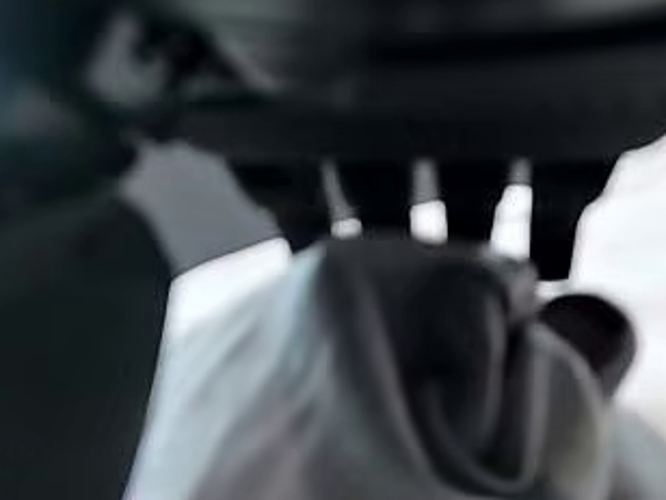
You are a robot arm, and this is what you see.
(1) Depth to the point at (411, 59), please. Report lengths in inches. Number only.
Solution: 2.5
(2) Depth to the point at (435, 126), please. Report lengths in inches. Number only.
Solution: 2.9
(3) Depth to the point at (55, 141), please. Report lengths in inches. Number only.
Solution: 2.7
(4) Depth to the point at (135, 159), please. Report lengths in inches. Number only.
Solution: 3.0
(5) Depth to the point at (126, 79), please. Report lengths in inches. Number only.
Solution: 2.7
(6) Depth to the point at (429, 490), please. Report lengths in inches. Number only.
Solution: 3.6
